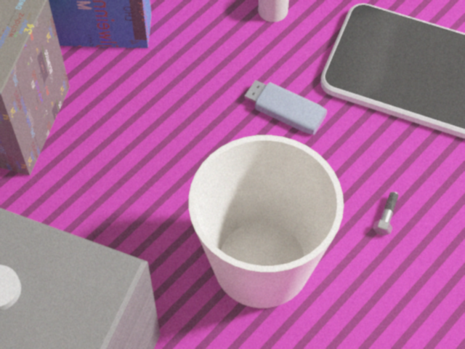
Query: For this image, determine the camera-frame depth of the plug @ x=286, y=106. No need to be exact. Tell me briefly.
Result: Approximately 621 mm.
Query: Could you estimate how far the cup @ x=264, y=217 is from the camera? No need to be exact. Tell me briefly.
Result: Roughly 582 mm.
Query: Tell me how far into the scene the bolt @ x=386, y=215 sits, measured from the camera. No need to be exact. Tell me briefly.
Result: Around 584 mm.
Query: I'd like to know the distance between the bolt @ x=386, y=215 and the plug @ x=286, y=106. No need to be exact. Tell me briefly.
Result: Approximately 96 mm.
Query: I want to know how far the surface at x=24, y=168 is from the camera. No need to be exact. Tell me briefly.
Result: Estimated at 599 mm.
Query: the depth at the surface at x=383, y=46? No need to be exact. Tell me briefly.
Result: Roughly 645 mm.
